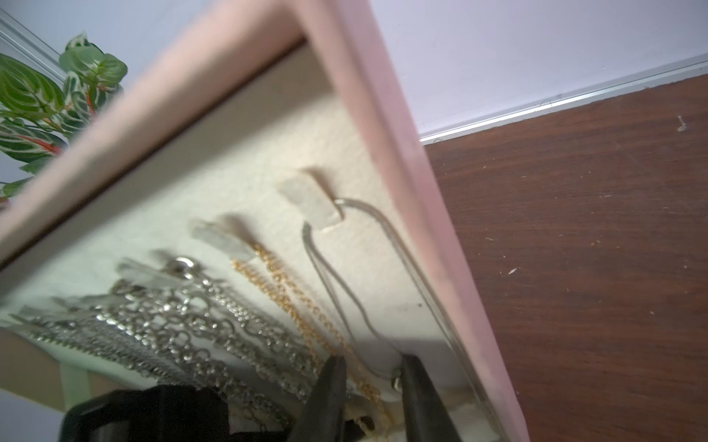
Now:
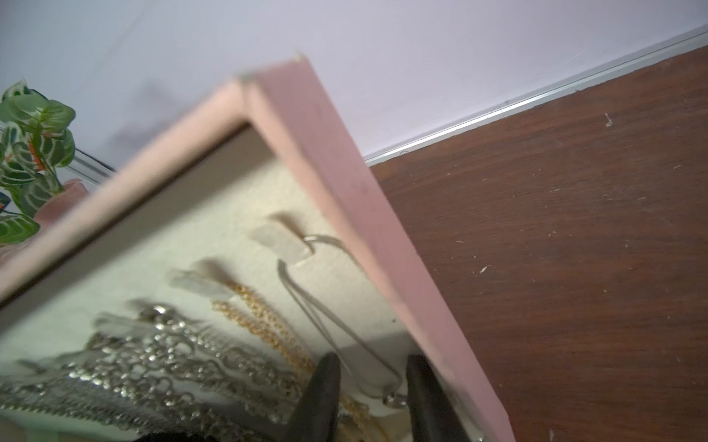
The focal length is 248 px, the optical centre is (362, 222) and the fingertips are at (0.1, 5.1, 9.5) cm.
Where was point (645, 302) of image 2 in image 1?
[699, 331]
